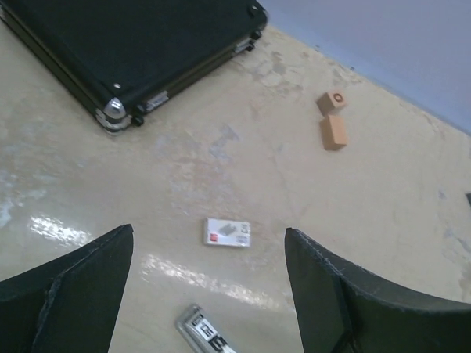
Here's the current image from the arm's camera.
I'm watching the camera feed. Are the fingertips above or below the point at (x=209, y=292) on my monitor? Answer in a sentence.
The fingertips appear above the point at (x=209, y=292) in the image.

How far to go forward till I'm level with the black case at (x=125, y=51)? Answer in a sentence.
Along where the gripper points, the separation between its tips and the black case is 26.0cm.

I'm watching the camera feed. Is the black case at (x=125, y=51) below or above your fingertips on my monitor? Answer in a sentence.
The black case at (x=125, y=51) appears above the fingertips in the picture.

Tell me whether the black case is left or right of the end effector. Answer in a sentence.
The lateral correction needed for the black case is to the left.

